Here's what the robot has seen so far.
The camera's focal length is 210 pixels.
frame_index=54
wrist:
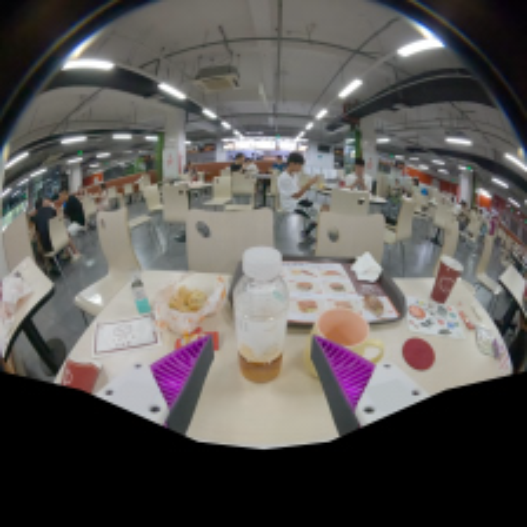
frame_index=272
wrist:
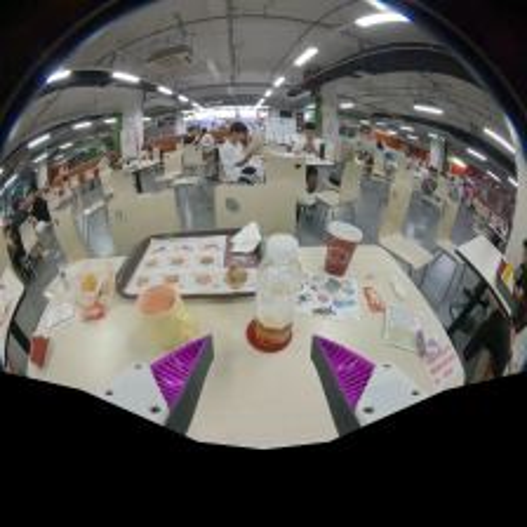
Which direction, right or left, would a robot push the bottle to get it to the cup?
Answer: left
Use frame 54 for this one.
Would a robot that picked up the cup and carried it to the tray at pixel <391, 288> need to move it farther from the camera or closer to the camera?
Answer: farther
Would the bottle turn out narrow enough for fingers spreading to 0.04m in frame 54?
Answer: no
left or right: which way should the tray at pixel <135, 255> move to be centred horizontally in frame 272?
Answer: right
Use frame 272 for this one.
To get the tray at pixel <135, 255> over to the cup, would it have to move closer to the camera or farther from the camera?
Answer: closer
